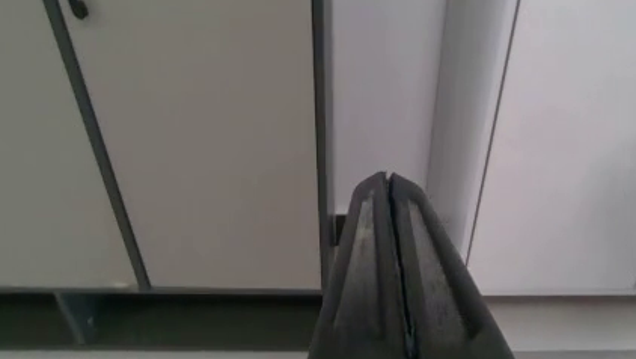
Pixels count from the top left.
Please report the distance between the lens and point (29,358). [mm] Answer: Maybe 759 millimetres.
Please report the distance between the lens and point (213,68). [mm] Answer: Maybe 492 millimetres.
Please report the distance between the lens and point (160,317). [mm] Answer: Maybe 775 millimetres.
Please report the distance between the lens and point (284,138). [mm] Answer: Maybe 530 millimetres.
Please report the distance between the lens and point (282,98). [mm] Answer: Maybe 505 millimetres.
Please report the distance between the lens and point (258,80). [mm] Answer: Maybe 496 millimetres.
